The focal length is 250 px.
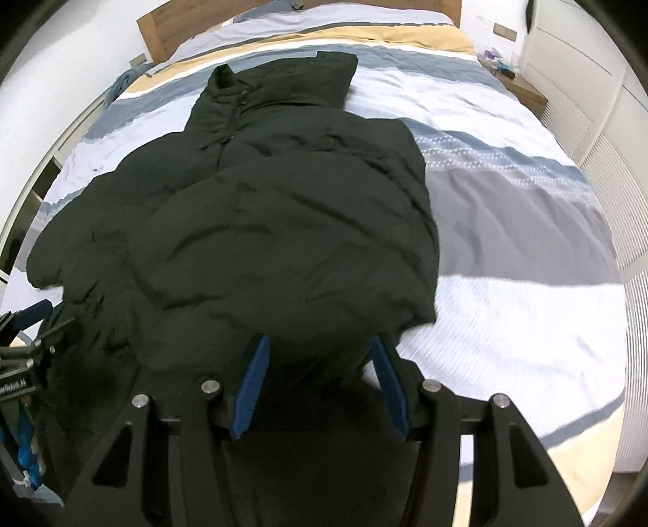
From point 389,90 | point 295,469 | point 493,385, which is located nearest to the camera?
point 295,469

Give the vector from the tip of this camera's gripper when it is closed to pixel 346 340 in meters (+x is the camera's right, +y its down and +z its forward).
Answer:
(0.014, 0.003, 0.015)

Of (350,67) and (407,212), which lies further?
(350,67)

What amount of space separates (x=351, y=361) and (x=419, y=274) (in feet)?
0.24

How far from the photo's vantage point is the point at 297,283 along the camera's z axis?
0.482 feet

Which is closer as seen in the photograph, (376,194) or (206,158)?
(376,194)

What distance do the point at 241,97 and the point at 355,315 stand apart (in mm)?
388

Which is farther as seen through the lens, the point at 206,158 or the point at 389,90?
the point at 389,90

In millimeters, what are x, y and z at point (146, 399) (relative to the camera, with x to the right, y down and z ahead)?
(-58, 42, 61)

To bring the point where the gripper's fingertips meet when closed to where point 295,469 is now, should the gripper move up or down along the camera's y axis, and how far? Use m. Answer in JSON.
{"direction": "down", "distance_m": 0.093}

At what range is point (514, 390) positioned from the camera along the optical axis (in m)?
0.16

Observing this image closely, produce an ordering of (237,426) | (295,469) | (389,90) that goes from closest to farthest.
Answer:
(237,426)
(295,469)
(389,90)

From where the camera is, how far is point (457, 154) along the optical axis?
0.27 m

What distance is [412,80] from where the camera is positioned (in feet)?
1.35

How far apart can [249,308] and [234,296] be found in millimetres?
13

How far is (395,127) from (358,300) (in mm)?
199

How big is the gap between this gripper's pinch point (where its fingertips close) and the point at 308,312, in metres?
0.02

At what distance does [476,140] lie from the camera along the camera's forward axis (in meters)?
0.29

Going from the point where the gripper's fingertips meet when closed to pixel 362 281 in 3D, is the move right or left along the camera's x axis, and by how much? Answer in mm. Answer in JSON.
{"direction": "right", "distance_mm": 24}

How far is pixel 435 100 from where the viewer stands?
36.2cm

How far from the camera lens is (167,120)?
45.1cm

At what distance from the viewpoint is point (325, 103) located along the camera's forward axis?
30.6cm

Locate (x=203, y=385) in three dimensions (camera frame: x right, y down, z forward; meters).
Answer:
(-0.039, 0.037, 0.071)

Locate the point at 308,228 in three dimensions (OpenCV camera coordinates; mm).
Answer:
(-7, -29, 156)

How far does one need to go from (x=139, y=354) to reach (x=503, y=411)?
0.22 metres

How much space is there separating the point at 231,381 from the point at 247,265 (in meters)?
0.09

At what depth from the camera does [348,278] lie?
146 millimetres
